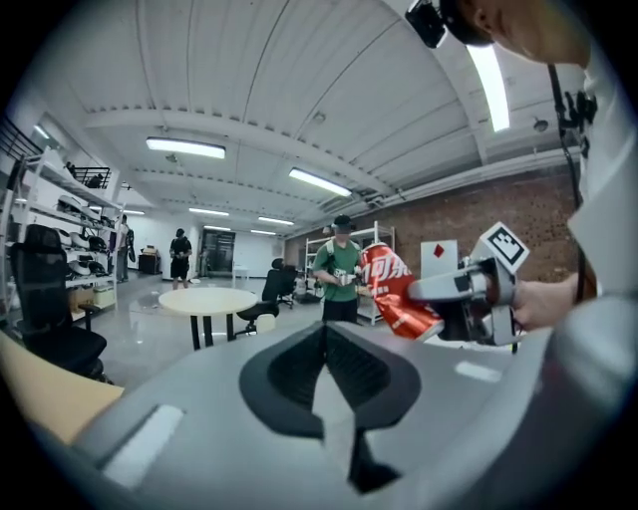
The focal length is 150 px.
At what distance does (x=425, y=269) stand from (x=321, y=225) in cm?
388.8

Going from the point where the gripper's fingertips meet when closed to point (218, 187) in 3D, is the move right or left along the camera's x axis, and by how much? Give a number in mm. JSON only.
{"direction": "left", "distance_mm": 2320}

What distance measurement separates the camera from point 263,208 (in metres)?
4.542

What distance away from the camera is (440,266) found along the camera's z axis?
1655mm

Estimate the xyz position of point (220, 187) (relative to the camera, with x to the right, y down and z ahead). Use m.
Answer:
(-2.269, -1.414, 3.024)

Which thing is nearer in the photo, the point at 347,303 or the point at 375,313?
the point at 347,303

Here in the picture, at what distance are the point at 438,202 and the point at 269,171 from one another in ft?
10.229

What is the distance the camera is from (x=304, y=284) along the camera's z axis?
4.310 m

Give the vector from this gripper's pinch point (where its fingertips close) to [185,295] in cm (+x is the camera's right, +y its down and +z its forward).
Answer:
(-125.0, 39.4, 100.3)

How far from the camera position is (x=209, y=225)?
493.4 cm

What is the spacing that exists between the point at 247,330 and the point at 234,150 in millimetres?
2664

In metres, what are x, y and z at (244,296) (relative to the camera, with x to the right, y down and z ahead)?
(-0.777, 0.514, 1.464)

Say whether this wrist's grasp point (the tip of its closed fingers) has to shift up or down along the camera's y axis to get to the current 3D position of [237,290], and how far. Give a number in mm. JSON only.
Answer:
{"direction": "down", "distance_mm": 469}

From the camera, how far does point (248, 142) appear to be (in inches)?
70.96

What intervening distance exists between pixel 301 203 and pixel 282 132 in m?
2.324

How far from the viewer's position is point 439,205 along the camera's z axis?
214.7 centimetres

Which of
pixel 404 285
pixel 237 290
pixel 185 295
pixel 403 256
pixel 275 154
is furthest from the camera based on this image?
pixel 403 256

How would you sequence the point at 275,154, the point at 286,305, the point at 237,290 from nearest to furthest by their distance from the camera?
the point at 237,290
the point at 275,154
the point at 286,305

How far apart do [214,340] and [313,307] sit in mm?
2345

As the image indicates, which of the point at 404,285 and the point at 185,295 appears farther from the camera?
the point at 185,295

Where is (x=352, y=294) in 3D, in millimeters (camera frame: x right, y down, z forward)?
(342, 460, 1433)

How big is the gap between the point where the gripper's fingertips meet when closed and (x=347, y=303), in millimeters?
1413

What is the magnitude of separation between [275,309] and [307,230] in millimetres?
4087

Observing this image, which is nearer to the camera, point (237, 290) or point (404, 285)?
point (404, 285)

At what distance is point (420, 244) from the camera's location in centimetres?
244.5

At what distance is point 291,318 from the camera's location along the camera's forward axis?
2729mm

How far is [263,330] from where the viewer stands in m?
1.250
